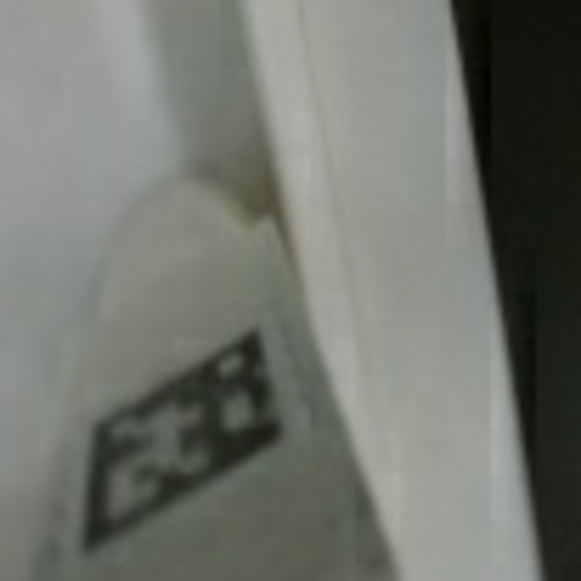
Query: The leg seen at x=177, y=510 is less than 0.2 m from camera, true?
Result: Yes
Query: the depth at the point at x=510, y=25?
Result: 15.9 cm
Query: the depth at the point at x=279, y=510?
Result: 7.8 cm
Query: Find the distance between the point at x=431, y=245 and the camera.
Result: 13.1 cm
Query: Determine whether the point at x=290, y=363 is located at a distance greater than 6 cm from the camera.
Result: Yes
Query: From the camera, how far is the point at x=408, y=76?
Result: 12.7 cm
